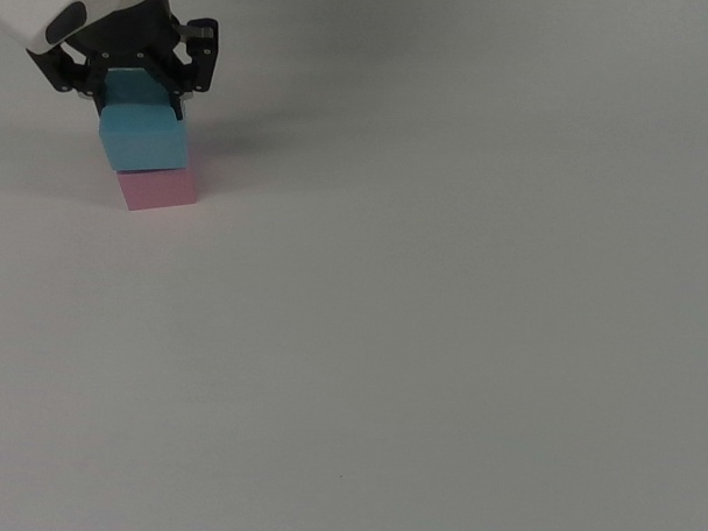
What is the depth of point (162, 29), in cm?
74.0
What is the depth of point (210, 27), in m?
0.778
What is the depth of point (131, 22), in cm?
70.7
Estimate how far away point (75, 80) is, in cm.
81.2
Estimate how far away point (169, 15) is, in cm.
74.6
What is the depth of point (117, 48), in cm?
72.8
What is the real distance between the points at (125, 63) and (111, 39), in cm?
6.9
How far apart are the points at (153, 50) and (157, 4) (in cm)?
6.1
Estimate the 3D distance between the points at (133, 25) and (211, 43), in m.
0.074
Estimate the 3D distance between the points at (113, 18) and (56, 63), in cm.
10.6
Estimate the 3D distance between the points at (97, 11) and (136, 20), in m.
0.043
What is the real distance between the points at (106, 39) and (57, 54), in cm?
7.3
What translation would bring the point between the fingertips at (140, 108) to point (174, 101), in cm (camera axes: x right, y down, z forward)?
3.3, -0.1, -2.4
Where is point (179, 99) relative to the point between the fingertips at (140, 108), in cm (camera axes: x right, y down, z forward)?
3.7, -0.4, -2.1
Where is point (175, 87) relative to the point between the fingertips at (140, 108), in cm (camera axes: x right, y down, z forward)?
3.7, -0.8, -4.4
